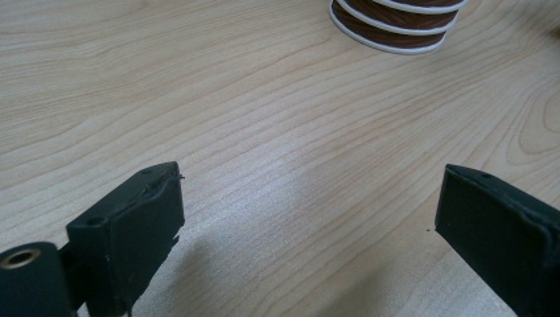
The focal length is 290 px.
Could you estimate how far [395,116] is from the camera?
15.8cm

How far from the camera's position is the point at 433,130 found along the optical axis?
155 millimetres

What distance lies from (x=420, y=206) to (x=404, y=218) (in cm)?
1.1

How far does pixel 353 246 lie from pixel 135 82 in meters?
0.139

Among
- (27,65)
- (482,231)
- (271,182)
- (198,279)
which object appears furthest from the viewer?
(27,65)

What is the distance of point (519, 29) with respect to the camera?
0.759ft

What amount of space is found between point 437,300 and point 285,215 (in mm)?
64

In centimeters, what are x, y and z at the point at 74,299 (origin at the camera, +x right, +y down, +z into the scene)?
(-4.0, 2.8, 5.6)

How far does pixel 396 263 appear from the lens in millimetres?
111

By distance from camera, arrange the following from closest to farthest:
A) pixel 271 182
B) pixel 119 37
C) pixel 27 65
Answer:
pixel 271 182 < pixel 27 65 < pixel 119 37

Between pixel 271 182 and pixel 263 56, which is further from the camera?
pixel 263 56

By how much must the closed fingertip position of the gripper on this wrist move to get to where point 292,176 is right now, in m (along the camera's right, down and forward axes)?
(-0.004, 0.000, 0.016)

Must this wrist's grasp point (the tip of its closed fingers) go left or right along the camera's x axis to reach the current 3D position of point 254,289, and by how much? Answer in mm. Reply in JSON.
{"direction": "left", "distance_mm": 19}

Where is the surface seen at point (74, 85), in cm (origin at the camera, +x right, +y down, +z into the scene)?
(-10.8, -3.9, 15.0)

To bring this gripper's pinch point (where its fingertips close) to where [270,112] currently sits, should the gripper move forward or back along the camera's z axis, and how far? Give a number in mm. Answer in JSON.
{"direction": "forward", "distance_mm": 38}

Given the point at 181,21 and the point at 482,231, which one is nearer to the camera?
the point at 482,231

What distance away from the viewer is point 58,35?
17.2 cm

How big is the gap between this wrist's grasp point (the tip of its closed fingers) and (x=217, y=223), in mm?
39

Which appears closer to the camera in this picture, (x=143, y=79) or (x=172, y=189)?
(x=172, y=189)

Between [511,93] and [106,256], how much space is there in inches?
9.00

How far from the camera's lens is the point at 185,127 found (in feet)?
0.461

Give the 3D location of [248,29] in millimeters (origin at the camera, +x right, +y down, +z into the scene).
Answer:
(-21, -88, 194)

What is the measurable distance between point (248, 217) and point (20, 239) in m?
0.083

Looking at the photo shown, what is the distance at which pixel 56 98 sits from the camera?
143mm

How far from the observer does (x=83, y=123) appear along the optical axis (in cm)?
13.6

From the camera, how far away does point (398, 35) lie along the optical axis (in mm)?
187

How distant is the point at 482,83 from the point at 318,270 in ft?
0.546
